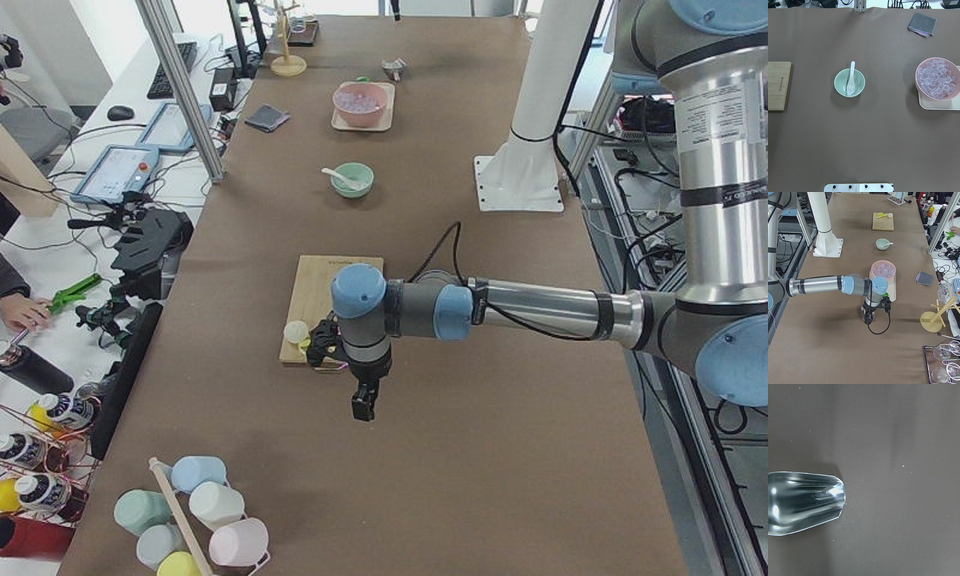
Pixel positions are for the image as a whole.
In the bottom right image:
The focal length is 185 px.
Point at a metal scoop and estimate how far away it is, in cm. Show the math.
Location: (793, 503)
Opposite edges: (785, 471), (785, 535)
Apparent size = 535 - 471 = 64 px
Real size ≈ 9.8 cm
Distance from the camera = focal length * real size / apparent size = 185 * 9.8 / 64 = 28.3 cm
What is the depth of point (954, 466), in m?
0.308
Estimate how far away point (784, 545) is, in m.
0.329
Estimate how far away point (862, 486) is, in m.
0.311
